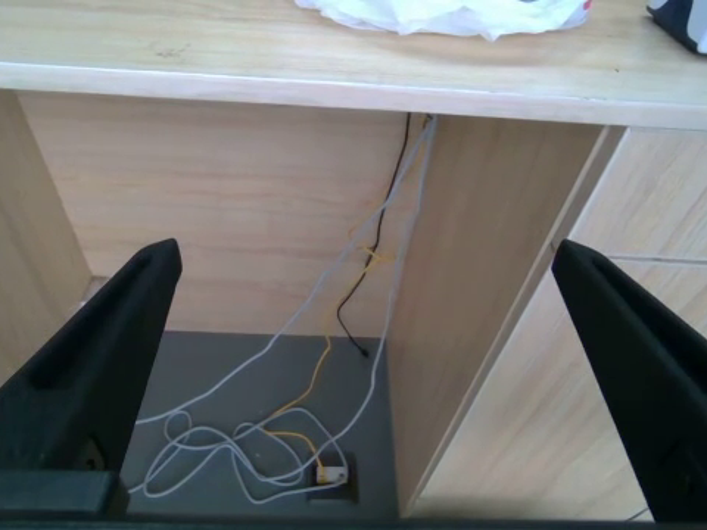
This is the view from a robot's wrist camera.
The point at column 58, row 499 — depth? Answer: Roughly 6.5 cm.
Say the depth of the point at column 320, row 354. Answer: Roughly 134.1 cm.
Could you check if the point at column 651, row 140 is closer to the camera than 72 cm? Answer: Yes.
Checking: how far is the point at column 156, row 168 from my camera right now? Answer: Roughly 99.4 cm.
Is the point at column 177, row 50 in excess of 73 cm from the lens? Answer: No.
